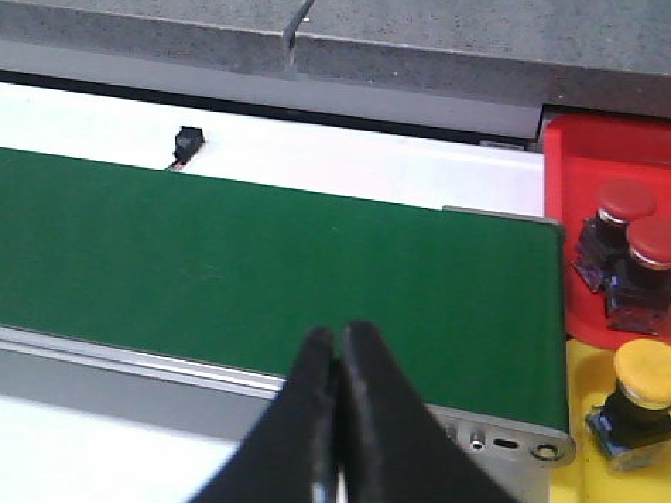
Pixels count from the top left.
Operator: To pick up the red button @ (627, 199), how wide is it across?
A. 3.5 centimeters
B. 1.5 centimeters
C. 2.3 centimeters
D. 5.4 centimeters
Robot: A
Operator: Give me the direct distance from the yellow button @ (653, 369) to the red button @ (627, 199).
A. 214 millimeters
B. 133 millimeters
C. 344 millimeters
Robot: B
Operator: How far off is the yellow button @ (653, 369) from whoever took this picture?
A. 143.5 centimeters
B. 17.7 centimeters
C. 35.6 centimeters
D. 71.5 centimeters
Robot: C
